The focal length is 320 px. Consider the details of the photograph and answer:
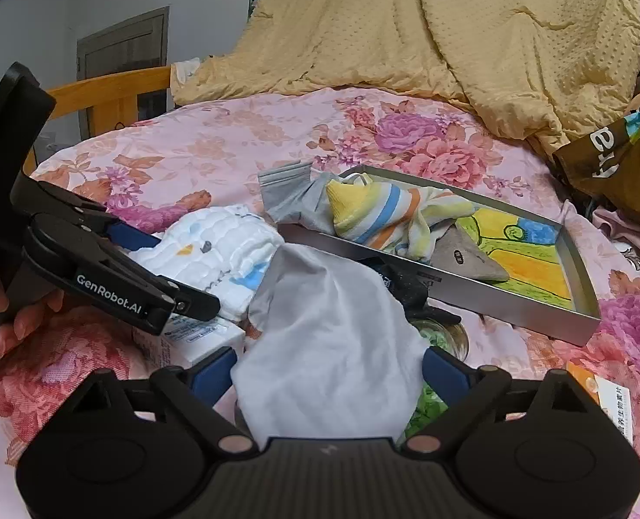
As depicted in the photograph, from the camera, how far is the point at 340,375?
0.137 meters

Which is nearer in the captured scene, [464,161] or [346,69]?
[464,161]

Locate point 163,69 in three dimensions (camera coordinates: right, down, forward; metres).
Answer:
(-0.358, -0.436, 0.576)

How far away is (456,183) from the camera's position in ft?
1.679

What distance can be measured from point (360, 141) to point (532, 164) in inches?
13.75

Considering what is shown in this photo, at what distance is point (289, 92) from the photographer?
25.87 inches

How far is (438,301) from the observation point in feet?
0.924

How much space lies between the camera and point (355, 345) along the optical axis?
15.0 centimetres

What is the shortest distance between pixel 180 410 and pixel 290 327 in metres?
0.086

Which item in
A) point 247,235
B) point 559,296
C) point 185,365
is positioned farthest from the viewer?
point 559,296

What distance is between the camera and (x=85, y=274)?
11.1 cm

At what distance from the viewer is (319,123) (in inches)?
22.30

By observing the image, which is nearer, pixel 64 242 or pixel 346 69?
pixel 64 242

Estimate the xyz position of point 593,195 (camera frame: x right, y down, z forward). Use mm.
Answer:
(480, -120, 405)

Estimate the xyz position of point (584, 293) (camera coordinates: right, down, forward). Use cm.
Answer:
(29.1, 3.4, 26.3)

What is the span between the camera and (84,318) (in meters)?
0.201

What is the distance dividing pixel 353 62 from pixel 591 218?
60.8 centimetres

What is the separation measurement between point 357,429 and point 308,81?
0.732 m

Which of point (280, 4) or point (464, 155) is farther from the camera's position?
point (280, 4)

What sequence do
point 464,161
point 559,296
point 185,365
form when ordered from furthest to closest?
point 464,161 → point 559,296 → point 185,365

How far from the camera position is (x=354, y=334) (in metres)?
0.154

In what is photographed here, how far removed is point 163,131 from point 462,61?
65.5cm

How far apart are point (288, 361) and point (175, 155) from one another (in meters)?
0.344
